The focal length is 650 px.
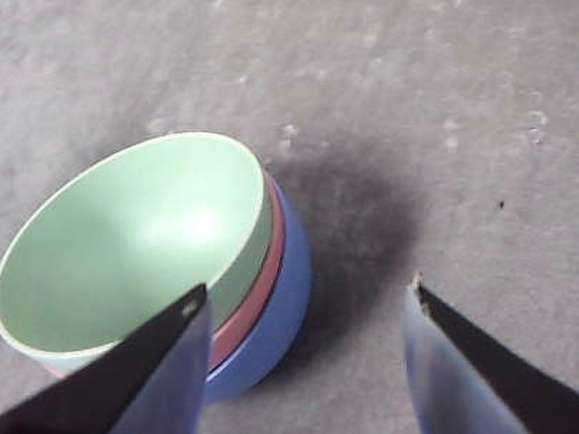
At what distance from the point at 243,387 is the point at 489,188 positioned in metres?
0.173

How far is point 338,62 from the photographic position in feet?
1.571

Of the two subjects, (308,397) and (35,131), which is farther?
(35,131)

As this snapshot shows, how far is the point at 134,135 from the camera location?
570 millimetres

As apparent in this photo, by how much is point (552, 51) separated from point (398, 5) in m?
0.131

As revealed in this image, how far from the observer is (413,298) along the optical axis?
0.121 m

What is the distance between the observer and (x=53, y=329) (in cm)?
35.1

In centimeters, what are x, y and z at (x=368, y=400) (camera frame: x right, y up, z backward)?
(4.2, -9.7, -35.0)

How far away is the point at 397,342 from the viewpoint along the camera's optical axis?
0.356m

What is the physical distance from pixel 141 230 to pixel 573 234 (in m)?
0.248

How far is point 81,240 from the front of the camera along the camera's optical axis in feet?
1.272

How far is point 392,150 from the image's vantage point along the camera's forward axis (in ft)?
1.360

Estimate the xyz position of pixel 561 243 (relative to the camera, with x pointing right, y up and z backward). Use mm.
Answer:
(139, -14, -331)

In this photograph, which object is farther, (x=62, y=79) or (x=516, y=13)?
(x=62, y=79)

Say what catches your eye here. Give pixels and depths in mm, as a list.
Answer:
- green bowl (132,242): 403 mm

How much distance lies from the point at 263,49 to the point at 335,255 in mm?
214

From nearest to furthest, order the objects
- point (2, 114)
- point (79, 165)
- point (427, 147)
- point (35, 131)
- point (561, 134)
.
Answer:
point (561, 134), point (427, 147), point (79, 165), point (35, 131), point (2, 114)

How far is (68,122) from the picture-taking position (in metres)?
0.636
